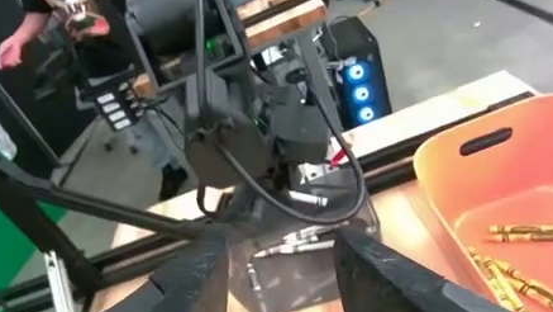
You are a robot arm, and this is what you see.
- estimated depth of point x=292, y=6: 1575 mm
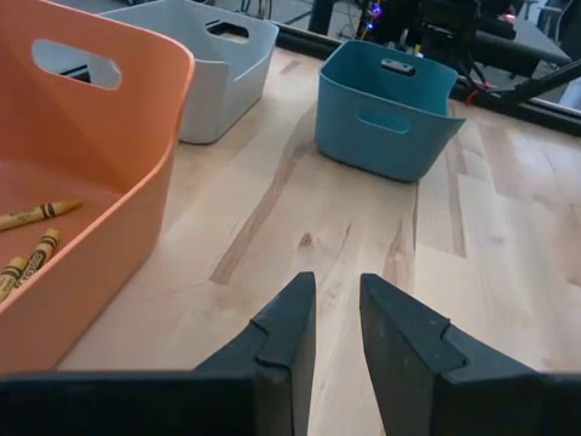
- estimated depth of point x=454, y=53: 645 mm
